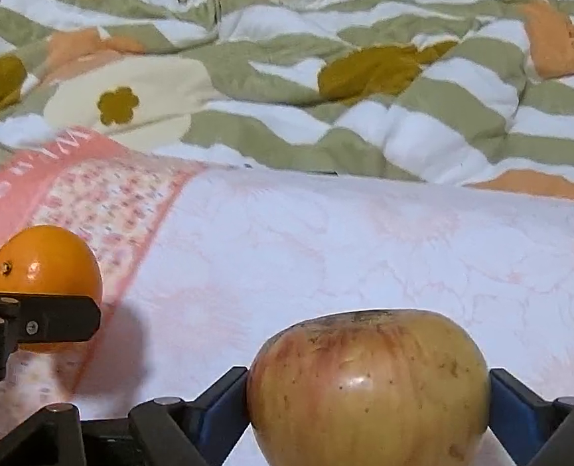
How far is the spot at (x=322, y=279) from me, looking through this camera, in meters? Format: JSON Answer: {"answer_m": 0.254}
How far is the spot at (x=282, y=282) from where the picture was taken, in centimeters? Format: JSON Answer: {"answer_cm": 25.6}
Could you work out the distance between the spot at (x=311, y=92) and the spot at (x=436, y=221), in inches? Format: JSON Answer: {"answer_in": 17.5}
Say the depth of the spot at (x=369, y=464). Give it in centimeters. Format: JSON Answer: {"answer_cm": 10.3}
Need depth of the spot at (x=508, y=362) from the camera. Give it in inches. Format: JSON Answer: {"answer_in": 8.1}
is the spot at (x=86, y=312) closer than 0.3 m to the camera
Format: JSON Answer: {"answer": true}
